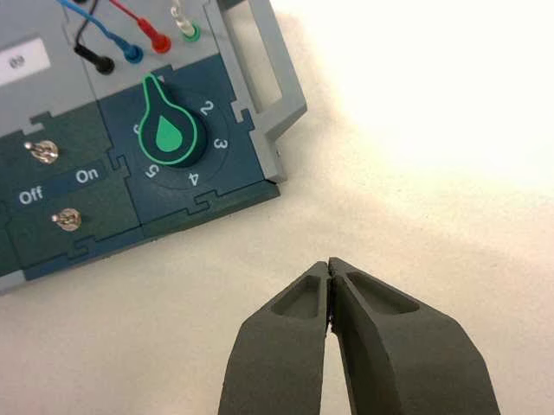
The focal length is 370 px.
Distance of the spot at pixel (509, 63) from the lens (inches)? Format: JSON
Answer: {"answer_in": 12.9}
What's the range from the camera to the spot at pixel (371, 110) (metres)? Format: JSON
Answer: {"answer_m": 0.343}
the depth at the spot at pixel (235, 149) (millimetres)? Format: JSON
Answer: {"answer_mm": 272}
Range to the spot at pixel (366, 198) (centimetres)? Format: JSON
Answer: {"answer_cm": 34.5}
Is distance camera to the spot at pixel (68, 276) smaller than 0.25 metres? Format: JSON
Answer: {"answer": false}
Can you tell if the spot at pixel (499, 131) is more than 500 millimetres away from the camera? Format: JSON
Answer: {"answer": false}
